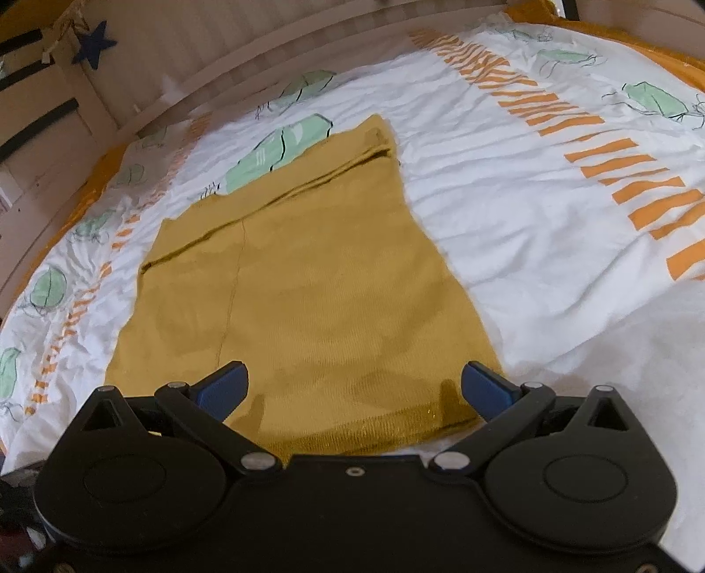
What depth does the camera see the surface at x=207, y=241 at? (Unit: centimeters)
roughly 38.4cm
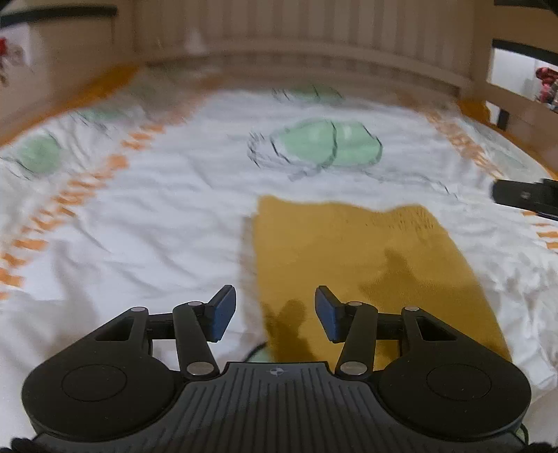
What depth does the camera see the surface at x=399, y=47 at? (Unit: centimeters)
roughly 89.3cm
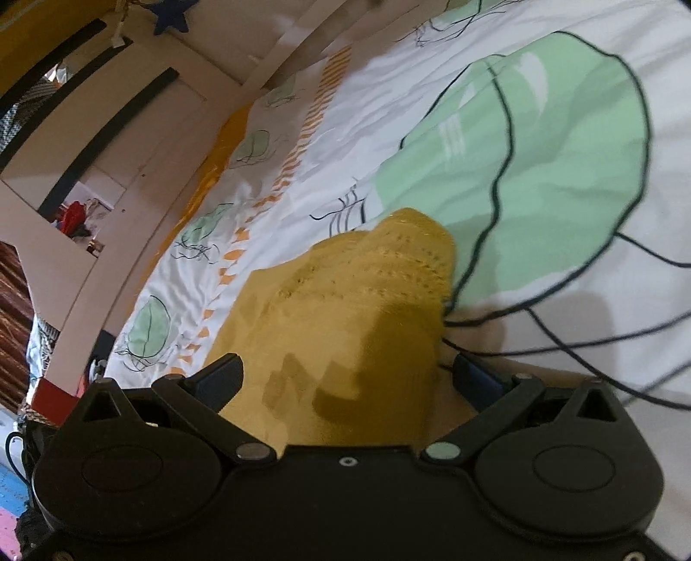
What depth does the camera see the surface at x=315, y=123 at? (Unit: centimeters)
roughly 57.5cm
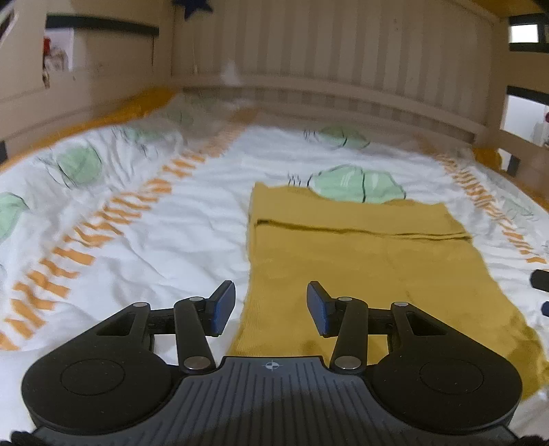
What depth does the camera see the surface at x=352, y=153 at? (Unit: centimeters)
roughly 75.1cm
